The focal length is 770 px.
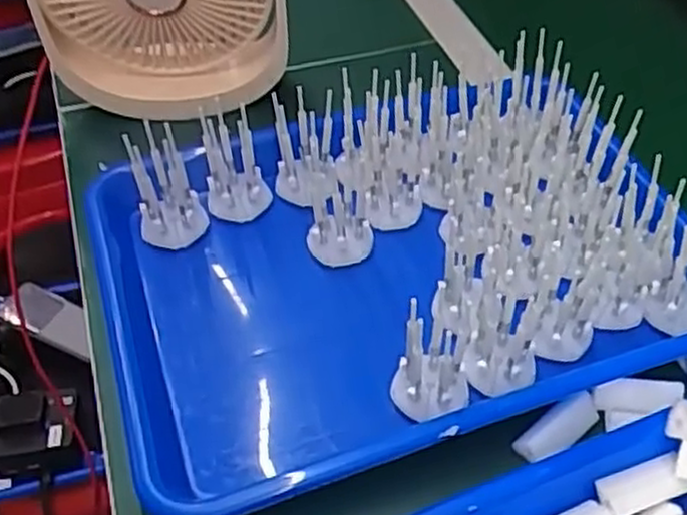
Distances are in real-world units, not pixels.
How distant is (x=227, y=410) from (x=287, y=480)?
0.064 meters

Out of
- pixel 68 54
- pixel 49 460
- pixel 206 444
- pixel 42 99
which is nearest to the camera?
pixel 206 444

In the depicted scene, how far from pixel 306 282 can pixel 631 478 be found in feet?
0.688

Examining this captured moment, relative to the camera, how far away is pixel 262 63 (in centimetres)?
56.1

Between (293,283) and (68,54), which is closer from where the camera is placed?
(293,283)

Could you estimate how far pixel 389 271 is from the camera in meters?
0.454

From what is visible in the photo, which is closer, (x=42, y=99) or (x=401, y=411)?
(x=401, y=411)

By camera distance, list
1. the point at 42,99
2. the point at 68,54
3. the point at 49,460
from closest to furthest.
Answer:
1. the point at 68,54
2. the point at 49,460
3. the point at 42,99

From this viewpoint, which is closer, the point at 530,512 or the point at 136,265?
the point at 530,512

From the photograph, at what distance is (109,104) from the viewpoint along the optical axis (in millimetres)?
554

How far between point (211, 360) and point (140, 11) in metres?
0.234

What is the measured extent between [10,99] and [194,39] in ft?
1.547

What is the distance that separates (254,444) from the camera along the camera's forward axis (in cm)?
38.5

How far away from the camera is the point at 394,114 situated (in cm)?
48.6

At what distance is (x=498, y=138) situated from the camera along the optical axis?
48.8 centimetres

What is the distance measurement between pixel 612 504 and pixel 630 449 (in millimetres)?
27

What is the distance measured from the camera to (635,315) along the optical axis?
0.418m

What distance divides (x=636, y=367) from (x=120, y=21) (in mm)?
382

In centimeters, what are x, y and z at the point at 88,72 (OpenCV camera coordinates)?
(-17.3, -12.7, 54.3)

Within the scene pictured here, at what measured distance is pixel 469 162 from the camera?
0.481 m

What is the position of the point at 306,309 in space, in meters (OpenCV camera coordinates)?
(-0.021, 0.030, 0.445)

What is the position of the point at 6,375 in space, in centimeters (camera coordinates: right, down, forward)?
(-32.3, 11.4, 77.3)

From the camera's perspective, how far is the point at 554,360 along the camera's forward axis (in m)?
0.409
